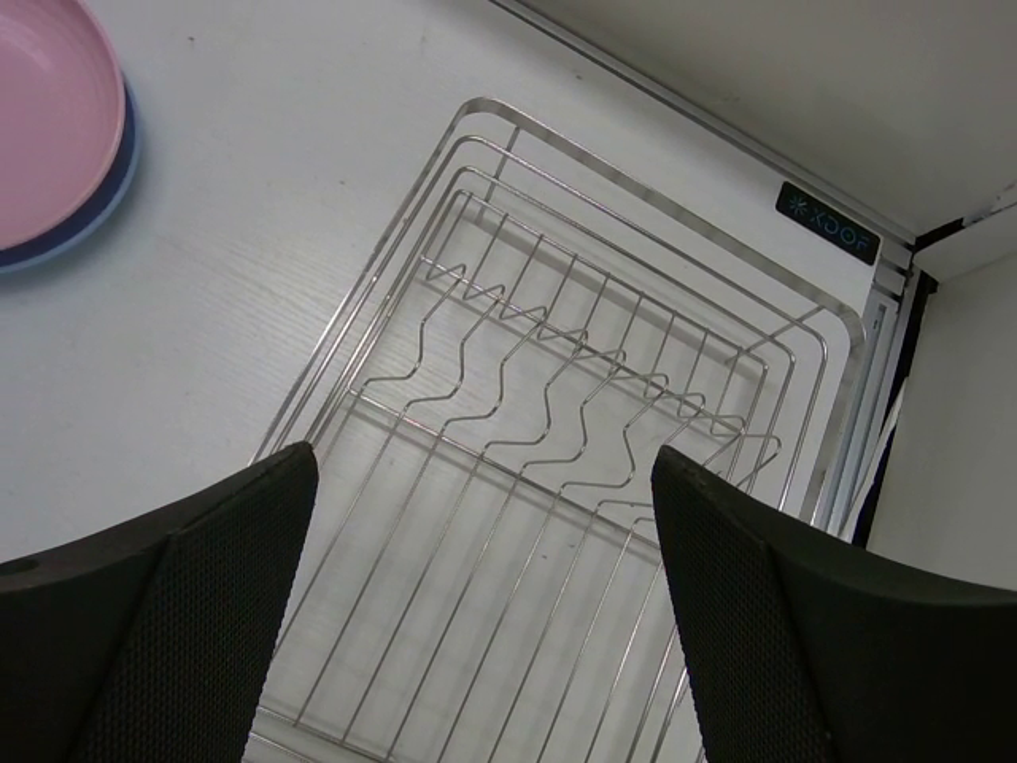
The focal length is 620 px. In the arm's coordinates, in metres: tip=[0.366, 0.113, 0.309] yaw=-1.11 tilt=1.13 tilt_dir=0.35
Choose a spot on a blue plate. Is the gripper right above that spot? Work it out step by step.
Blue plate: pixel (92, 213)
Going straight down, the gripper lands at: (402, 510)
Gap right in the image ≈ -0.205 m
Gap up in the image ≈ 0.180 m
Image right, in the arm's axes = (cos(yaw), sin(yaw)) = (cos(-1.11), sin(-1.11)) = (0.445, -0.896)
Image up, in the arm's axes = (-sin(yaw), cos(yaw)) = (0.896, 0.445)
Move = gap right · image right + gap up · image up = -0.205 · (0.445, -0.896) + 0.180 · (0.896, 0.445) = (0.070, 0.264) m
New position = tip + move = (0.366, 0.113) + (0.070, 0.264) = (0.436, 0.377) m
Length of the move = √(0.070² + 0.264²) = 0.273 m
Lined up (within 0.02 m)? 0.273 ≥ 0.02, so no
